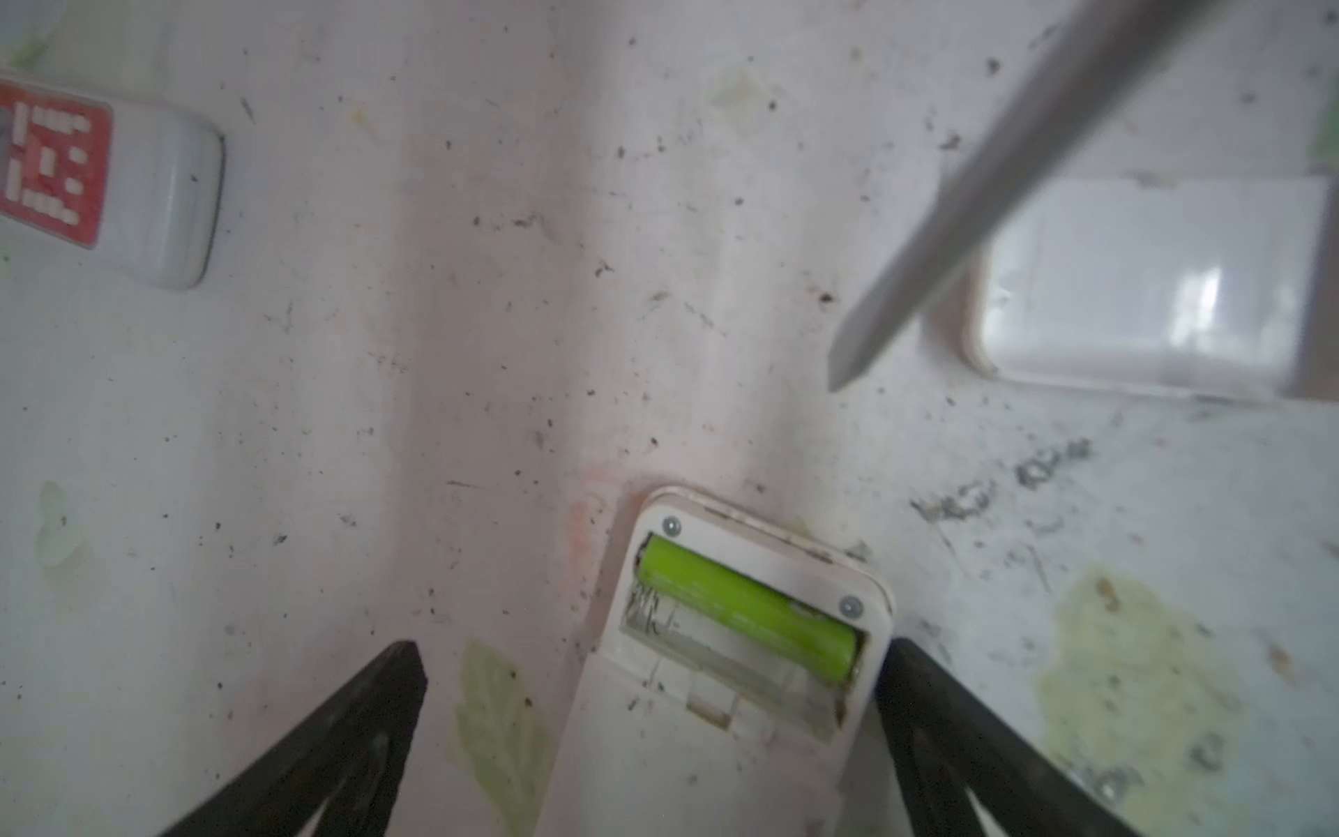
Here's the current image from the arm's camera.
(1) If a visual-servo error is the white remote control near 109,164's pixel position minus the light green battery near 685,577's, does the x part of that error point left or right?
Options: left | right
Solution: left
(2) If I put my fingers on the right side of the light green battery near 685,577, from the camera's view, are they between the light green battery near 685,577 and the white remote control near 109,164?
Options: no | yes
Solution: no
